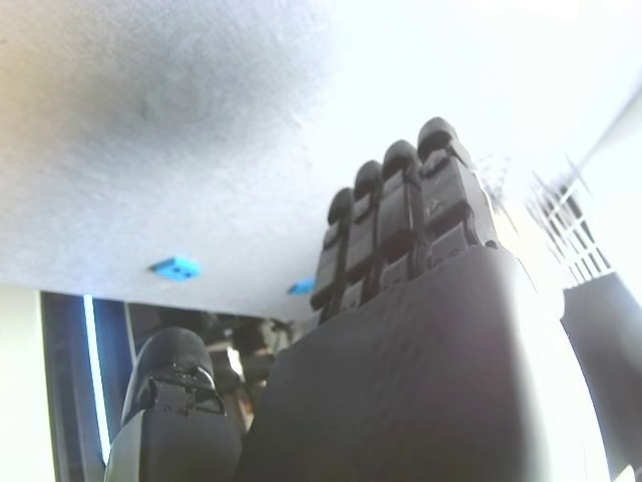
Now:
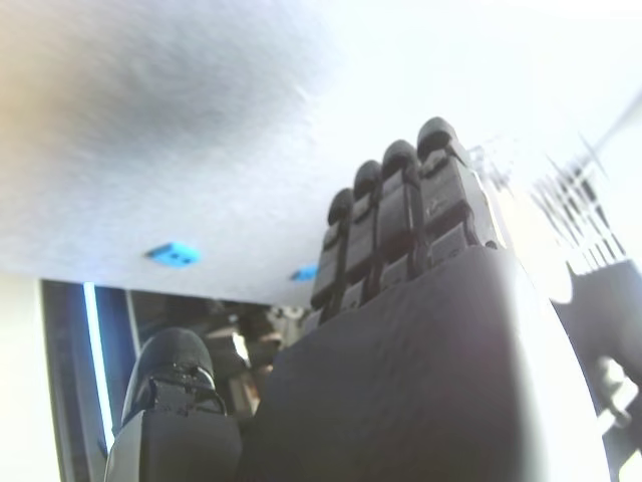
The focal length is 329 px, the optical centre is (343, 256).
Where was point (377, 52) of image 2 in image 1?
[369, 85]
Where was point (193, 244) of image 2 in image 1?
[194, 258]
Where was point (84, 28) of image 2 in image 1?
[108, 68]
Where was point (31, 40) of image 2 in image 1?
[61, 78]
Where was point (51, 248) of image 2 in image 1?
[60, 262]
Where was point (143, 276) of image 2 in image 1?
[145, 289]
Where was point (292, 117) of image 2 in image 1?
[291, 143]
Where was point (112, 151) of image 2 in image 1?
[125, 173]
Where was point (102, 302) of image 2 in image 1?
[101, 316]
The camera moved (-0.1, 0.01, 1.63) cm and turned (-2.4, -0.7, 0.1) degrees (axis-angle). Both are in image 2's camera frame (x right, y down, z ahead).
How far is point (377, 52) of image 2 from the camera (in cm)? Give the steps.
Match in image 1: (369, 85)
Lens distortion: small
With the camera's turn undone = (369, 85) rotated by (2.4, 0.7, -0.1) degrees = (373, 67)
Disparity in y = 67 - 52 = 15 px
Pixels from centre = 67 - 256 = -189 px
Depth = (focal length · move down - pixels from centre · move ahead) / disparity = (329 · 0.01 - (-189) · 1.63) / 15 = (3.29 - (-308.07)) / 15 = 311.36 / 15 = 20.8 cm
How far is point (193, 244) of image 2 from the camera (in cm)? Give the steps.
Match in image 1: (194, 258)
Lens distortion: small
With the camera's turn undone = (194, 258) rotated by (2.4, 0.7, -0.1) degrees = (199, 244)
Disparity in x = 199 - 193 = 6 px, too small to triangulate
Estimated depth ≈ 33.7 cm
